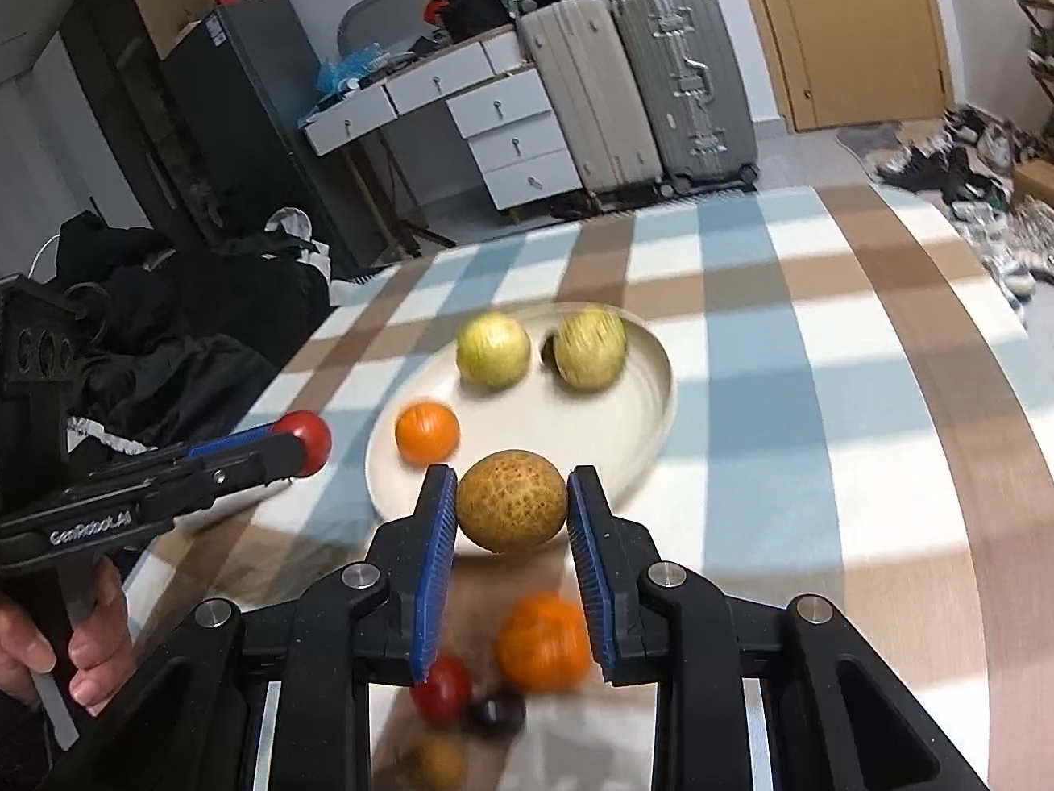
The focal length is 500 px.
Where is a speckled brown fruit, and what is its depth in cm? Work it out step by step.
Position in the image: (511, 501)
Edge pixels: (511, 450), (511, 551)
Size in pixels = 551 - 450 = 101 px
Physical size ≈ 2.5 cm
Depth = focal length · physical size / size in pixels = 500 · 2.5 / 101 = 12.4 cm
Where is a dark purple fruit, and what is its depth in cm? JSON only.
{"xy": [497, 715], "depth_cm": 15.5}
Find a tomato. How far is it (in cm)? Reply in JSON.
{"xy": [309, 428], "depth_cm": 21.0}
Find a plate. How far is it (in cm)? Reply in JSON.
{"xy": [614, 428], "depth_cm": 27.9}
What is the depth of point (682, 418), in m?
0.269
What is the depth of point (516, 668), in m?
0.165
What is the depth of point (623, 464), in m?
0.253
